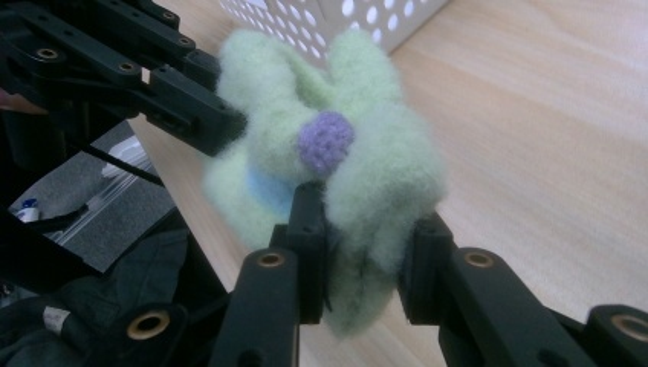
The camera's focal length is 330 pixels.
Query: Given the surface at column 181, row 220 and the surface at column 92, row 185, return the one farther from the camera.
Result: surface at column 92, row 185
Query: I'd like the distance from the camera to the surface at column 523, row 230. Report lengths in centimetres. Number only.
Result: 14.4
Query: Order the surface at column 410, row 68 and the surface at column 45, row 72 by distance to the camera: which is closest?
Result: surface at column 45, row 72
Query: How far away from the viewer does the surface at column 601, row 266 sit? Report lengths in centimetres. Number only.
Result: 12.8
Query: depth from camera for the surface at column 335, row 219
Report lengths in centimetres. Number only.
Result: 8.2
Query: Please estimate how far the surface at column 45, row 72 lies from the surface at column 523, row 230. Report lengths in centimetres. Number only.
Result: 19.0
